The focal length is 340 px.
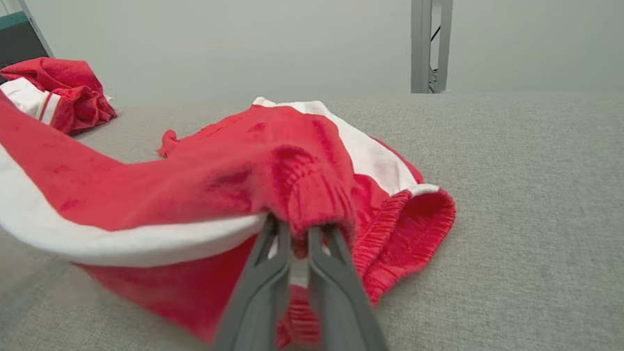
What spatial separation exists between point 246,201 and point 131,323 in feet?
0.502

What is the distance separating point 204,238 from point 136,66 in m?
0.918

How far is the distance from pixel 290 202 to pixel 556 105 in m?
0.365

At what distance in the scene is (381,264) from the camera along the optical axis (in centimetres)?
19.2

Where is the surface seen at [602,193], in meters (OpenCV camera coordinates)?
(0.192, 0.012, 0.231)

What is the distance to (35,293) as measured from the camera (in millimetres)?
235

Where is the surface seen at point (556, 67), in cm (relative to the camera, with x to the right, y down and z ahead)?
(42.8, -18.8, 61.2)

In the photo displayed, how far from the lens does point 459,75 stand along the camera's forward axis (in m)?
0.675

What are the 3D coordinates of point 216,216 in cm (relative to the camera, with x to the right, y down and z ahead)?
(-3.2, 1.4, 11.4)

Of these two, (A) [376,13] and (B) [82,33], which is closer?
(A) [376,13]

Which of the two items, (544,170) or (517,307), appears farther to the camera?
(544,170)

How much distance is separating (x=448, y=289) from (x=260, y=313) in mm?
154

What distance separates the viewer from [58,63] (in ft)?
1.505

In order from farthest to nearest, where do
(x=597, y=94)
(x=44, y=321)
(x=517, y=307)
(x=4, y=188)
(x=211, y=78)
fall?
(x=211, y=78), (x=597, y=94), (x=44, y=321), (x=517, y=307), (x=4, y=188)

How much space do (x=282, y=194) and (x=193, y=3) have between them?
776 millimetres

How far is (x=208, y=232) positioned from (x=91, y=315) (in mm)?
163

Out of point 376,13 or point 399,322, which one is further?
point 376,13

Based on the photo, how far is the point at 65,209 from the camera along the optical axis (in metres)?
0.143

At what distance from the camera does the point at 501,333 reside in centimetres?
16.6

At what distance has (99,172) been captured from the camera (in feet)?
0.557

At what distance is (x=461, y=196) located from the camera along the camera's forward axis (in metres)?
0.246

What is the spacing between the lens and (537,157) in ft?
0.896

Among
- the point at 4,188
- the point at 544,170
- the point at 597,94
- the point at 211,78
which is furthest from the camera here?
the point at 211,78
